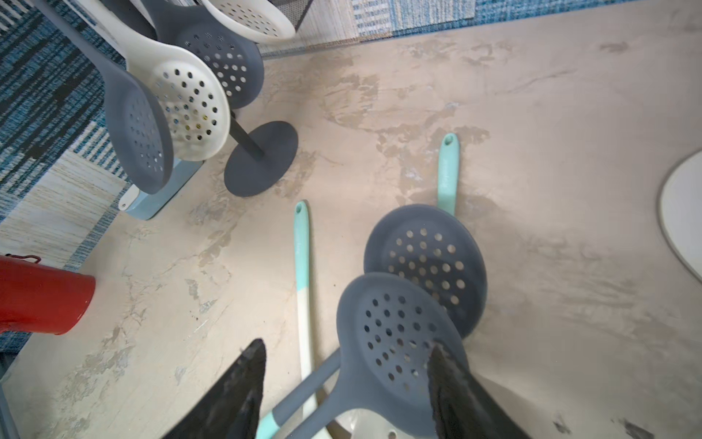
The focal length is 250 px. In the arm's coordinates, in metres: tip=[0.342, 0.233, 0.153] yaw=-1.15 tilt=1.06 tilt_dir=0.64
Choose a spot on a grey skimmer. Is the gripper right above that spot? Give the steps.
Grey skimmer: pixel (391, 342)
Spot straight below the gripper: (401, 370)
Gap right in the image: about -0.004 m
Gap up in the image: about 0.017 m
Image right, in the arm's axes = (cos(yaw), sin(yaw)) = (cos(-1.15), sin(-1.15)) = (0.408, -0.913)
Image up, in the arm's axes = (-sin(yaw), cos(yaw)) = (0.913, 0.408)
Move = gap right * image right + gap up * image up = -0.004 * (0.408, -0.913) + 0.017 * (0.913, 0.408) = (0.014, 0.011) m
New position = tip + move = (0.342, 0.233) + (0.014, 0.011) = (0.356, 0.244) m
Length of the move = sqrt(0.014^2 + 0.011^2) = 0.018 m
Lined up (within 0.02 m)? 0.018 < 0.02, so yes
